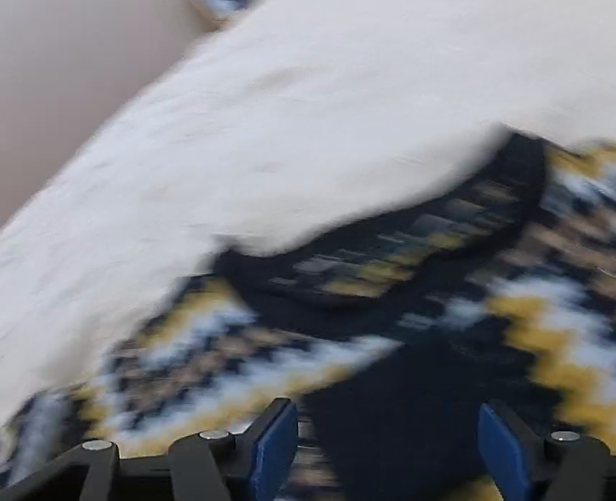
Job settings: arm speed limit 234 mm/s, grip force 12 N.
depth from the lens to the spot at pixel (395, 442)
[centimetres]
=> 18 centimeters
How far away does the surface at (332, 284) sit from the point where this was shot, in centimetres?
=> 25 centimeters
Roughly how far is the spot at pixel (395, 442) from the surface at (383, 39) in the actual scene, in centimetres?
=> 40 centimeters
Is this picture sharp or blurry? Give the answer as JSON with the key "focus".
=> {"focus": "blurry"}
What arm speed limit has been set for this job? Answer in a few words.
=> 234 mm/s
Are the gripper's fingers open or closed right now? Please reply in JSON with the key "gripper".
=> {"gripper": "open"}
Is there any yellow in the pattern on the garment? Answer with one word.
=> Yes
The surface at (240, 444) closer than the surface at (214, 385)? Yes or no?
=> yes
